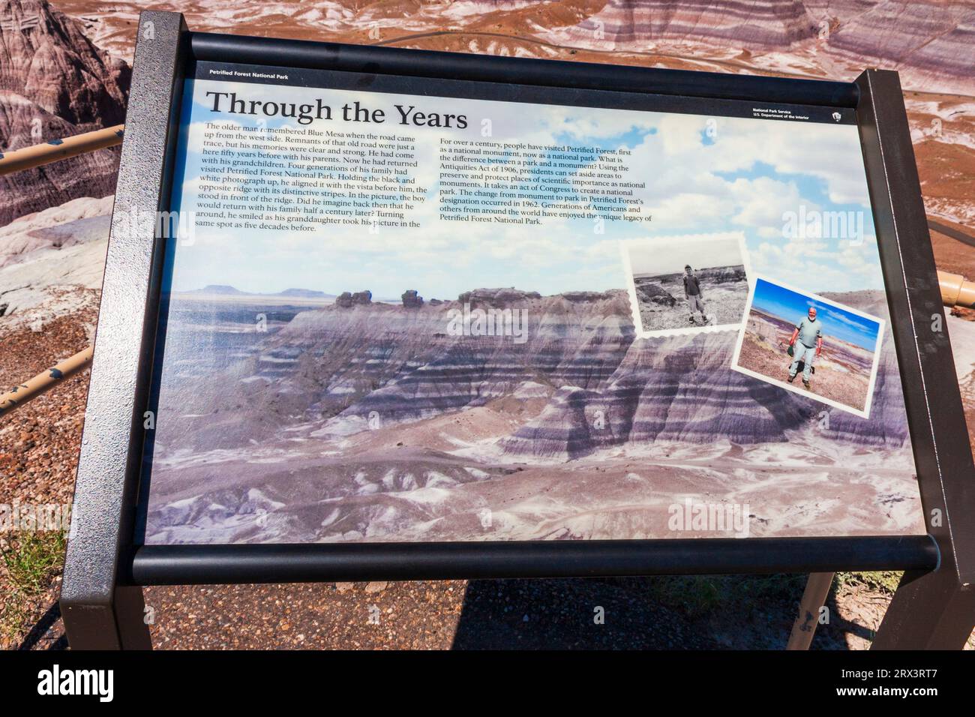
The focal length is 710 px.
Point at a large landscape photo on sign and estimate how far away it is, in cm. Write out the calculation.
Pixel: (515, 327)
Endpoints: (164, 298), (889, 344)
Size in the image = √((889 - 164)² + (344 - 298)²) = 726 px
Actual size ≈ 86.4 cm
Depth = focal length × actual size / size in the image = 710 × 86.4 / 726 = 84.5 cm
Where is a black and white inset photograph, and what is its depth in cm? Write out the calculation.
Pixel: (686, 283)
Endpoints: (629, 288), (748, 276)
Size in the image = √((748 - 629)² + (288 - 276)²) = 120 px
Actual size ≈ 14.9 cm
Depth = focal length × actual size / size in the image = 710 × 14.9 / 120 = 88.2 cm
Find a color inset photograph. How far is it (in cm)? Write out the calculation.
Pixel: (810, 346)
Endpoints: (748, 316), (874, 376)
Size in the image = √((874 - 748)² + (376 - 316)²) = 140 px
Actual size ≈ 17.6 cm
Depth = focal length × actual size / size in the image = 710 × 17.6 / 140 = 89.3 cm
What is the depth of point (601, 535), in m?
0.812
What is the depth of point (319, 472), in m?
0.790
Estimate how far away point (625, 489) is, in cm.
82.6
